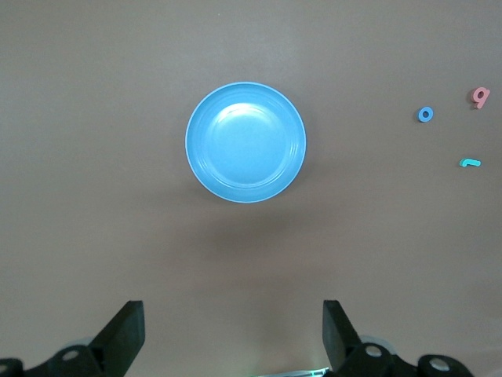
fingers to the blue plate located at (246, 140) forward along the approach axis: 36.0 cm.
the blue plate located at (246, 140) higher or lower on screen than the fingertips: Higher.
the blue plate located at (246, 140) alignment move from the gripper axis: 0.2 cm to the left, 11.7 cm up.
